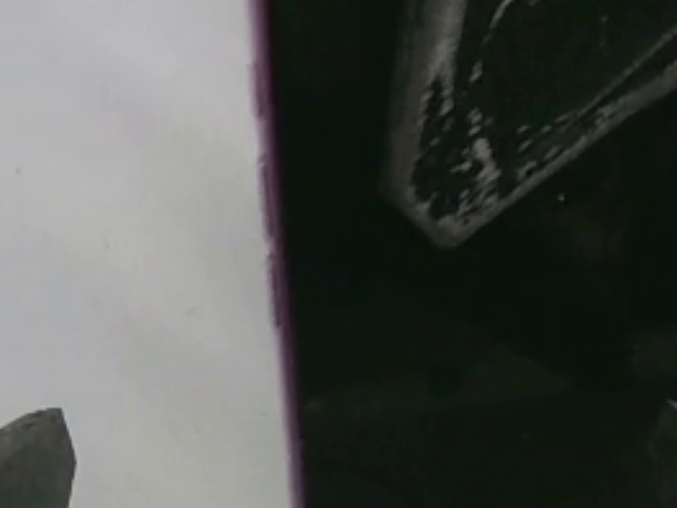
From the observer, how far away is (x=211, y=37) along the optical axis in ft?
1.870

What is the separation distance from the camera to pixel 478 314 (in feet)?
0.461

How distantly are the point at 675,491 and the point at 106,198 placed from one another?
40.8 centimetres

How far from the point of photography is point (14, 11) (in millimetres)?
605

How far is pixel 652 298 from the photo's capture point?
0.476ft

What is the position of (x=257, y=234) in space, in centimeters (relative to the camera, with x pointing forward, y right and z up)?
(48.5, -3.8, 0.9)

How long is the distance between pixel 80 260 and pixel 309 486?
361mm

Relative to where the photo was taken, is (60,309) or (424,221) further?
(60,309)

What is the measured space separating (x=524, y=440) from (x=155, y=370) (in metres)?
0.316

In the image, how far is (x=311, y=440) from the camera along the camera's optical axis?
14.7cm

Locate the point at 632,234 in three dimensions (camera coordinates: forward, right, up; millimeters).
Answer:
(139, 41, 3)

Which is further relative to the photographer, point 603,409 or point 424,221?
point 603,409

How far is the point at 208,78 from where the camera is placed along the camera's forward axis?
1.809 feet

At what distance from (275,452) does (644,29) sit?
0.325 meters

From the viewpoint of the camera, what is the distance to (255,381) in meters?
0.439

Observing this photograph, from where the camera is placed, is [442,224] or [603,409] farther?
[603,409]

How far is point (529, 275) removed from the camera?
13.9 cm

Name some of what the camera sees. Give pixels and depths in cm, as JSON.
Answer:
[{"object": "phone", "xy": [485, 391], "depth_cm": 14.7}]
